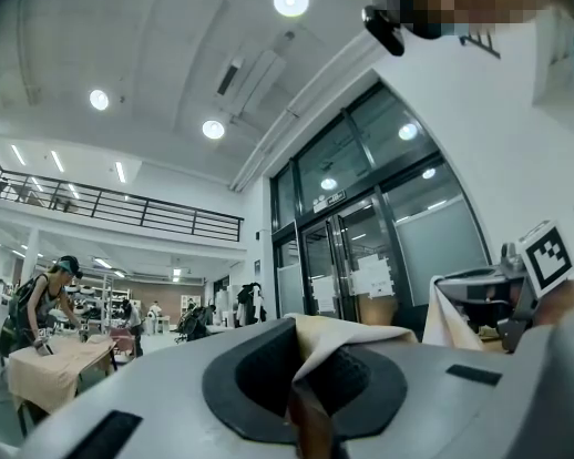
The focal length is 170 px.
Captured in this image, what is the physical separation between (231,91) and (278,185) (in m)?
2.533

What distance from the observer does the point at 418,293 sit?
160.0 cm

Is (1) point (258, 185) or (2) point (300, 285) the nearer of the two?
(2) point (300, 285)

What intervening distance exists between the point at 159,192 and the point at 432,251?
566.0 cm

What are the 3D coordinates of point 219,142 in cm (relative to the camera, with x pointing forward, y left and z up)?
(443.4, 195.5, 253.7)

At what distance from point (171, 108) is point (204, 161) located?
1788mm

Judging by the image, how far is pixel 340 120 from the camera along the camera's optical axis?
2978 mm

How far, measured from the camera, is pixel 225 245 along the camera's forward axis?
4179mm

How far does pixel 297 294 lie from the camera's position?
3.017 metres

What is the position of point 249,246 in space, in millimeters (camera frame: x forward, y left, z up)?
(4232, 955, -437)

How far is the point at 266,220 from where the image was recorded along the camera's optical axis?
4003mm

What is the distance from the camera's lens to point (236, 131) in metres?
3.918

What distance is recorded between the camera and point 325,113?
2921 mm

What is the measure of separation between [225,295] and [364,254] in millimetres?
3769

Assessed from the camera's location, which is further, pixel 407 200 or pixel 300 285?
pixel 300 285

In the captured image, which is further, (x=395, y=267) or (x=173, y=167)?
(x=173, y=167)

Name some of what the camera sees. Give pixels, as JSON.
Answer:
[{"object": "high ceiling", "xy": [160, 33]}, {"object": "railed mezzanine", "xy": [114, 206]}]

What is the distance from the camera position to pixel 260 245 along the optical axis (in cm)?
375.2
